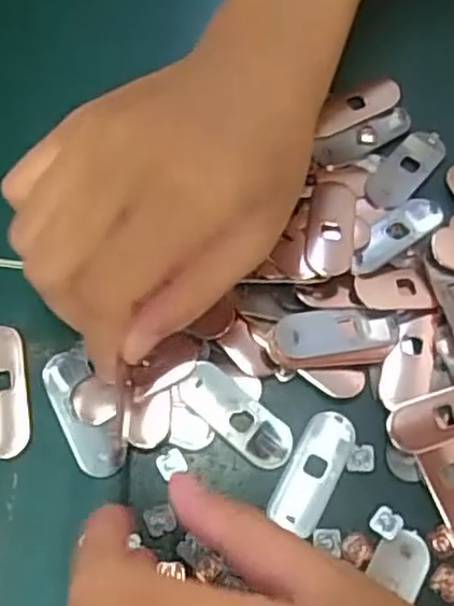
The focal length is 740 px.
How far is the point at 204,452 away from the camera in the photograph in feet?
0.892

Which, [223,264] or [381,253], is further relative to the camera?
[381,253]

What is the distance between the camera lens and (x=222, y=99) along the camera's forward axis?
24.5 centimetres

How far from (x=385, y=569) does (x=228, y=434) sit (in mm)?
72

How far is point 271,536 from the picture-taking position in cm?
21.2

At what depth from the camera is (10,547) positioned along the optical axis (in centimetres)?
26.0

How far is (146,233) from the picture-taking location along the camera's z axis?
216 mm

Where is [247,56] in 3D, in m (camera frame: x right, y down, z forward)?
(0.007, -0.087, 0.260)

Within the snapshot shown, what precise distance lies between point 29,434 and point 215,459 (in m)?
0.070

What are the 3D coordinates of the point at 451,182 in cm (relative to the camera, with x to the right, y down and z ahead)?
(9.7, -5.2, 32.1)

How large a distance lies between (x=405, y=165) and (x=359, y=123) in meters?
0.029

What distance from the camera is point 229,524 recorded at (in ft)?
0.710

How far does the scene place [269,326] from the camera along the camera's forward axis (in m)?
0.288

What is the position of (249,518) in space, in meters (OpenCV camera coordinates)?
(0.006, 0.064, 0.218)

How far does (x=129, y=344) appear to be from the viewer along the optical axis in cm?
23.9

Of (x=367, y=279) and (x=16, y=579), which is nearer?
(x=16, y=579)

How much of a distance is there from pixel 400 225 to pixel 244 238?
8.9 cm

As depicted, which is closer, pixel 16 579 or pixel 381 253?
pixel 16 579

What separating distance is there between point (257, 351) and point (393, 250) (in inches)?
2.67

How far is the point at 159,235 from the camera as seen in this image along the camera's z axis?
0.716ft

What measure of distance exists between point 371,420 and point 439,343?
0.136 feet
